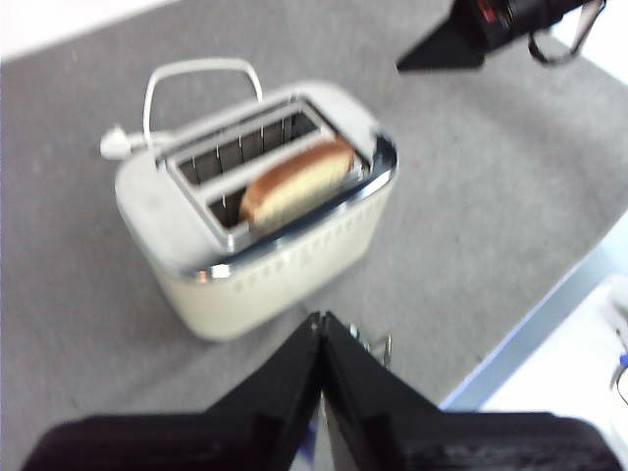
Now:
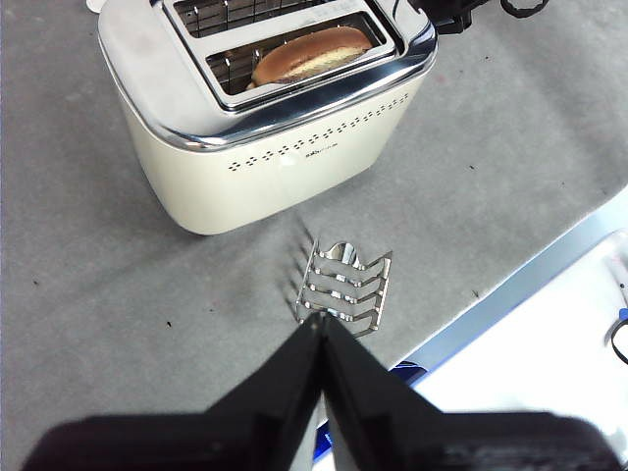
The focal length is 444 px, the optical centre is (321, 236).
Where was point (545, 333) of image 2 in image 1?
[550, 390]
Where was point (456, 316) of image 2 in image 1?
[463, 385]
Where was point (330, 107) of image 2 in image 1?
[314, 226]
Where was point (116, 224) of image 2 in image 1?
[141, 340]
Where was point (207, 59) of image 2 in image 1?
[207, 203]
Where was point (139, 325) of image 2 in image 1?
hidden
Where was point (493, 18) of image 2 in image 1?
[456, 102]
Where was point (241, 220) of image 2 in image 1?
[252, 322]
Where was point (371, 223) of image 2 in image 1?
[370, 305]
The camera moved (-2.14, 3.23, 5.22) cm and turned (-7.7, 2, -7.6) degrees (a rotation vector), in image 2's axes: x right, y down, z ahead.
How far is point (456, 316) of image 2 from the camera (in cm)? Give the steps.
Same point in image 1: (463, 385)
Lens distortion: small
Without the rotation = (463, 385) rotated by (7.7, -2, 7.6) degrees = (425, 336)
Parallax in x = 425 - 456 = -31 px
Pixels from centre = 425 - 321 = 104 px
Depth = (focal length * move right - pixels from centre * move ahead) / parallax = (444 * (-2.14) - 104 * 5.22) / (-31) = (-950.16 - 542.88) / (-31) = -1493.04 / (-31) = 48.2 cm
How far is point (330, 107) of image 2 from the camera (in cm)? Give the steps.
Same point in image 1: (314, 226)
Lens distortion: small
Without the rotation = (314, 226) rotated by (7.7, -2, 7.6) degrees = (304, 164)
Parallax in y = 164 - 107 = 57 px
Pixels from centre = 164 - 236 = -72 px
Depth = (focal length * move down - pixels from centre * move ahead) / parallax = (444 * 3.23 - (-72) * 5.22) / 57 = (1434.12 - (-375.84)) / 57 = 1809.96 / 57 = 31.8 cm
